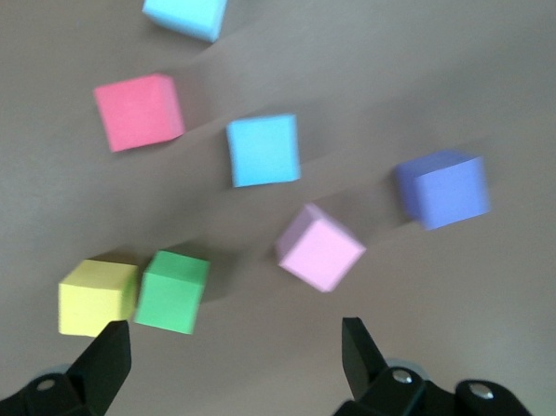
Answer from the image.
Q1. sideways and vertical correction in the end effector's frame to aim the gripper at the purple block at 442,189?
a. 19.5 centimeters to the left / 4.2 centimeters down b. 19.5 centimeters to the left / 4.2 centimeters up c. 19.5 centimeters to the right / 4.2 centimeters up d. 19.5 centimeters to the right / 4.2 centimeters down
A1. c

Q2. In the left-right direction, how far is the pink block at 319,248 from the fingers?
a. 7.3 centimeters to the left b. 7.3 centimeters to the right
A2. b

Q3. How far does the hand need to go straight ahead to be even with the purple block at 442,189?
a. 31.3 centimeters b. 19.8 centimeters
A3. b

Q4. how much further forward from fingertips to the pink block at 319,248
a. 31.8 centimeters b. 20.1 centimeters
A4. b

